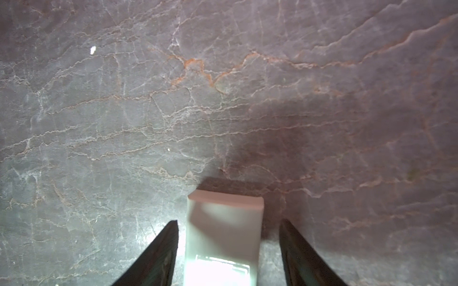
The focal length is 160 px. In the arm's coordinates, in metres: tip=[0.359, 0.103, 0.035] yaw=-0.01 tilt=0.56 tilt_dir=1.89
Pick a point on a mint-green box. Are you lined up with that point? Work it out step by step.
Mint-green box: pixel (222, 247)
Going straight down, the gripper lands at: (229, 225)
Error right in the image ≈ -0.005 m
Error up in the image ≈ -0.014 m
Image right, in the arm's axes = (cos(yaw), sin(yaw)) = (cos(-0.01), sin(-0.01)) = (1.000, -0.010)
Image up, in the arm's axes = (-sin(yaw), cos(yaw)) = (0.010, 1.000)
Move = error right * image right + error up * image up = -0.005 * (1.000, -0.010) + (-0.014) * (0.010, 1.000) = (-0.005, -0.014) m
Goal = tip + move = (0.359, 0.103) + (-0.005, -0.014) = (0.354, 0.089) m
Distance to move = sqrt((-0.005)^2 + (-0.014)^2) = 0.015 m
Lined up (within 0.02 m)? 0.015 < 0.02, so yes
